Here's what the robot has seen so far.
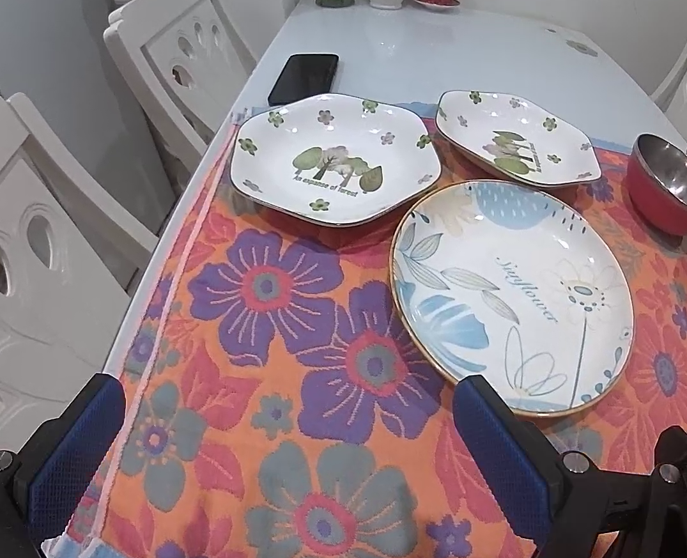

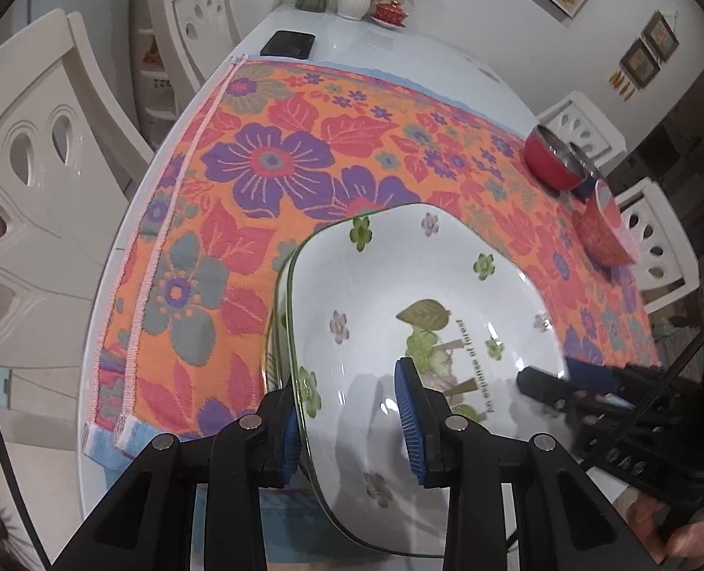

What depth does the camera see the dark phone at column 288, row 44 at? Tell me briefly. Depth: 14.8 in.
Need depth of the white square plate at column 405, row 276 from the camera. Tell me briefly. It's roughly 6.6 in from the lens.
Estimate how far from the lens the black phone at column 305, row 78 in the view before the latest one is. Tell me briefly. About 19.4 in.
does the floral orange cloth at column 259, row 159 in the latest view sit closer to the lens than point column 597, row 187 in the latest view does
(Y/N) Y
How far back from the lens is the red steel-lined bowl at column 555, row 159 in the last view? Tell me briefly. That's 13.0 in.
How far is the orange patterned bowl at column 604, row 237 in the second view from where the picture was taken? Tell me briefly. Approximately 12.0 in.
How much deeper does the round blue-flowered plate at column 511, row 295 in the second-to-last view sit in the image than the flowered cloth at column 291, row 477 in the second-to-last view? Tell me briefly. It's 2.7 in farther away.
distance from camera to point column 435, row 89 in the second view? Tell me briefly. Depth: 17.8 in.
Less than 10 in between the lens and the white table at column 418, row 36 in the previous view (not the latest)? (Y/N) N
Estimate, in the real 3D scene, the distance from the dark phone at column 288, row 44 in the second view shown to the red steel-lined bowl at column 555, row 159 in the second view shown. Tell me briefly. 18.3 in
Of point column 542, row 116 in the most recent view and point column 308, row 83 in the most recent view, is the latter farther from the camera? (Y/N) N
